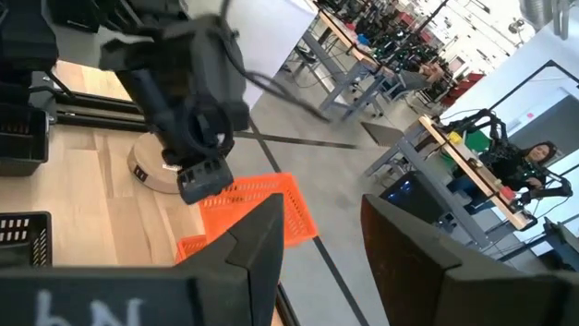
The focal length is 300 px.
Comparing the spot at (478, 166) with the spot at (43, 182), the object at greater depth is the spot at (478, 166).
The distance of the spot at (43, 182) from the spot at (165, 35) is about 36 cm.
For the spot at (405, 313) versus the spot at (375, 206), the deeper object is the spot at (375, 206).
